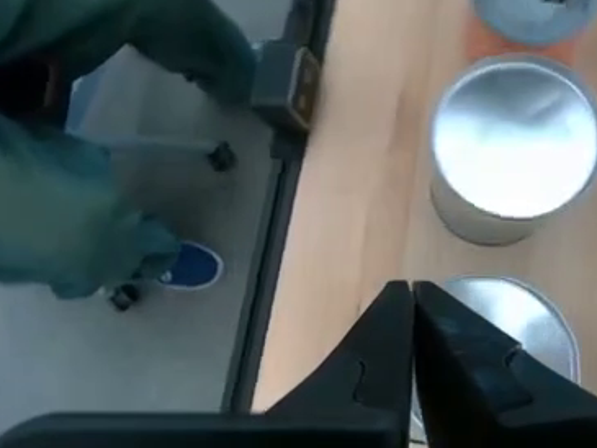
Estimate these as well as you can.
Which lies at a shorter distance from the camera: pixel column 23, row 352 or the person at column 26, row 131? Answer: The person at column 26, row 131
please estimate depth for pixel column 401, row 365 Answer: Approx. 68 mm
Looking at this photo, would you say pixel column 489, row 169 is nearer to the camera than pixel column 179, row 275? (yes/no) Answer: Yes
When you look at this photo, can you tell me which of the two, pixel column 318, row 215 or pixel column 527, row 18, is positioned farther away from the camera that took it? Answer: Pixel column 318, row 215
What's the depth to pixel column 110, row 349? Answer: Approx. 1234 mm
